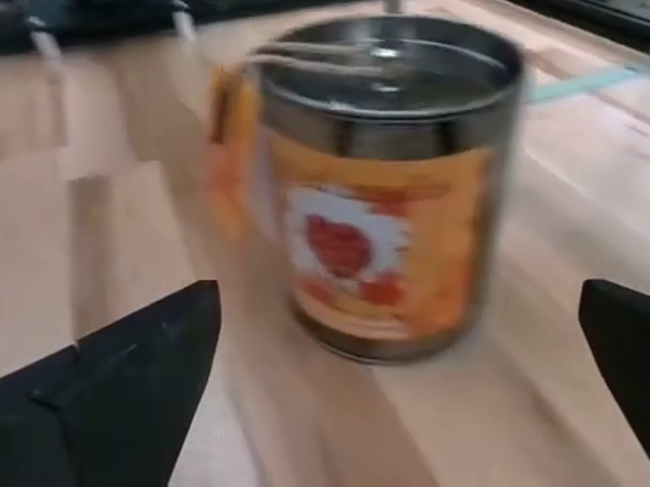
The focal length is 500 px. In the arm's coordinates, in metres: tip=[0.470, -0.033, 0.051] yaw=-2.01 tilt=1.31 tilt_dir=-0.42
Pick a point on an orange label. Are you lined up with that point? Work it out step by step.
Orange label: pixel (379, 218)
Where the gripper would land if lowered straight down: (412, 438)
Offset right in the image ~ -0.007 m
Offset up in the image ~ 0.025 m
Image right, in the arm's axes = (cos(yaw), sin(yaw)) = (cos(-2.01), sin(-2.01)) = (-0.425, -0.905)
Image up, in the arm's axes = (-sin(yaw), cos(yaw)) = (0.905, -0.425)
Move = offset right * image right + offset up * image up = -0.007 * (-0.425, -0.905) + 0.025 * (0.905, -0.425) = (0.026, -0.004) m
Target = tip + move = (0.470, -0.033) + (0.026, -0.004) = (0.496, -0.037) m
Distance to move = sqrt(0.026**2 + (-0.004)**2) = 0.026 m
Lined up (within 0.02 m)? 0.026 >= 0.02, so no
